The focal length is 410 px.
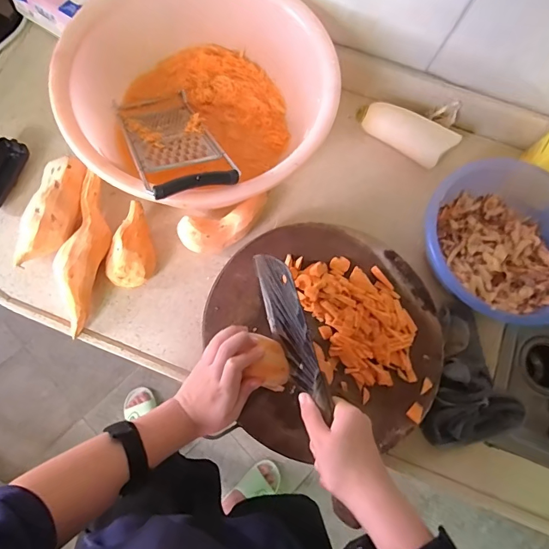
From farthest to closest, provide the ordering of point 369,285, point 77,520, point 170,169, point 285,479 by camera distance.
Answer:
point 285,479 > point 369,285 > point 170,169 > point 77,520

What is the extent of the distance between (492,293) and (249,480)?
36.89 inches

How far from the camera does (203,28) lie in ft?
2.058

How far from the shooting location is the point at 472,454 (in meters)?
0.566

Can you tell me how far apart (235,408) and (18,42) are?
0.665 meters

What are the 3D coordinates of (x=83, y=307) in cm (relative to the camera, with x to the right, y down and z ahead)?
(-24.9, 4.3, 51.6)

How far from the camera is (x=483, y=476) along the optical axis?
56.2cm

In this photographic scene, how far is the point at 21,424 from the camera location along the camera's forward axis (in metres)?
1.250

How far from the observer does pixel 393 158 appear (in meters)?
0.672

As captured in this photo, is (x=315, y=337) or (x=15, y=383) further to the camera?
(x=15, y=383)

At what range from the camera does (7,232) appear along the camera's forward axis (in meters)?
0.559

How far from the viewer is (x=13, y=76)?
619 millimetres

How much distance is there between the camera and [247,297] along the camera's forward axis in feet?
1.765

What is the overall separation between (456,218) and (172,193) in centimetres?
42.8

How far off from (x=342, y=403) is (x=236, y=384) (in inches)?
4.48

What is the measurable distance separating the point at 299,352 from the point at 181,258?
0.230 m

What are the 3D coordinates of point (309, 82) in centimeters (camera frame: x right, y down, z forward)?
(4.7, -26.6, 57.5)

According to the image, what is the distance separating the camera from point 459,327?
59.3 centimetres

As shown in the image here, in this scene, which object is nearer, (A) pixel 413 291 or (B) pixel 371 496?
(B) pixel 371 496

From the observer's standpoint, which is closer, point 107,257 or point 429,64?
point 107,257

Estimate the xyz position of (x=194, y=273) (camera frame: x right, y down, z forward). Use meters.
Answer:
(-0.115, -0.002, 0.577)

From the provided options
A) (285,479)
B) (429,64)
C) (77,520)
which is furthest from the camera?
(285,479)

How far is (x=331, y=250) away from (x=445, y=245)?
0.591ft
